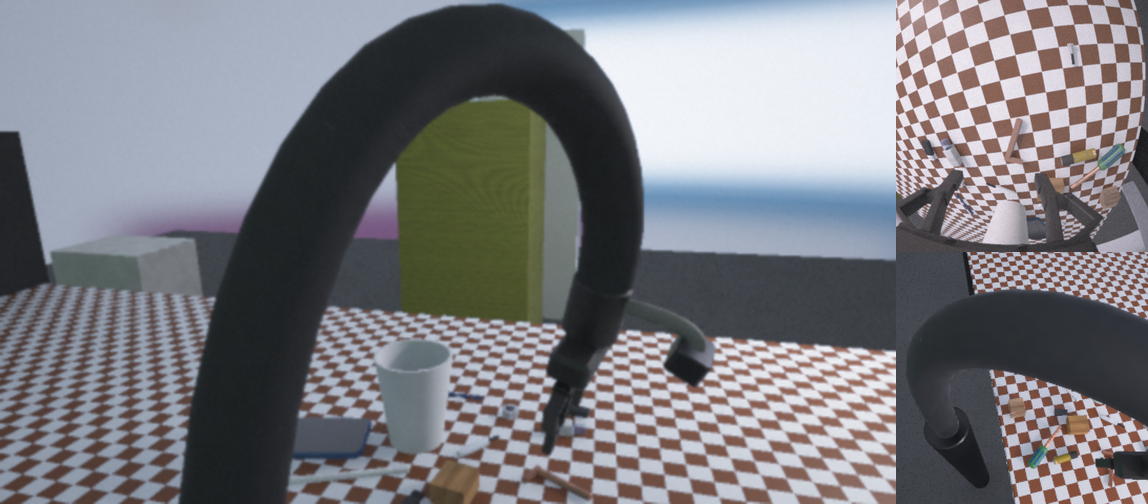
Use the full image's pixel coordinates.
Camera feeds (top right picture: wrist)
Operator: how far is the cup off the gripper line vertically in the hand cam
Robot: A correction of 12.8 cm down.
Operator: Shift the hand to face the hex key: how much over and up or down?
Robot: Go 1.4 cm right and 1.5 cm up.
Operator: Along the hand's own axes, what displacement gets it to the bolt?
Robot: Looks like 7.5 cm right, 12.4 cm up and 2.2 cm forward.
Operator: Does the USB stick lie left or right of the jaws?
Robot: The answer is left.
